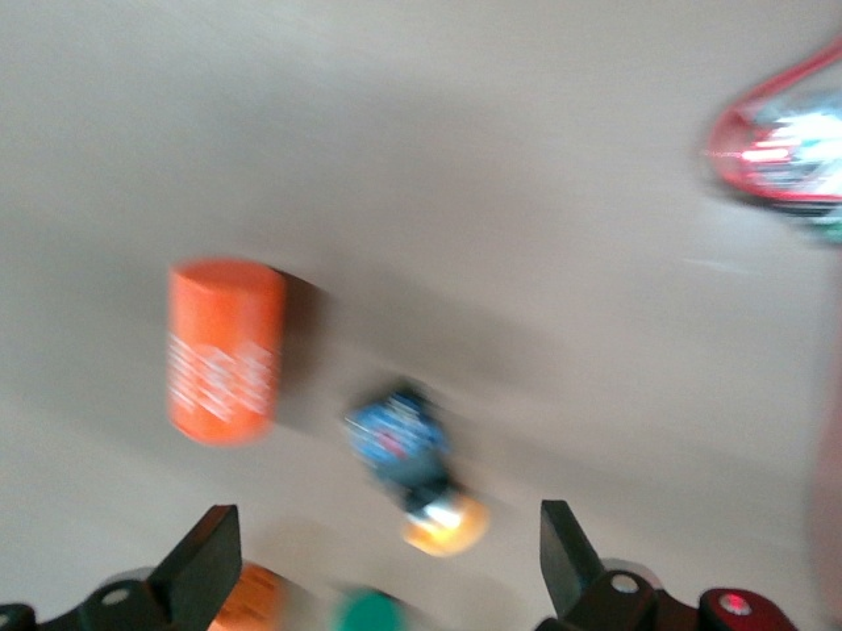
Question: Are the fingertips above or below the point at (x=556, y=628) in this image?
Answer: Above

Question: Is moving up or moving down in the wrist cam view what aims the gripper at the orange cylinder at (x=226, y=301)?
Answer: Up

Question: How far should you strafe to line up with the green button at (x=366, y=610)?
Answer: Left: 1.0 in

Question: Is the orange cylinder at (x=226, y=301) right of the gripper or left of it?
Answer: Left

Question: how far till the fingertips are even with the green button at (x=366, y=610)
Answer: Roughly 4.8 in

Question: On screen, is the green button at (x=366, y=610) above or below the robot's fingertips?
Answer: Below

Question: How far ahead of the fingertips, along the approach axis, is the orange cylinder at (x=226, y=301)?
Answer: Roughly 2.4 in

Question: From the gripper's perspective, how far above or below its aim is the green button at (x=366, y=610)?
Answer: Down: 4.7 in

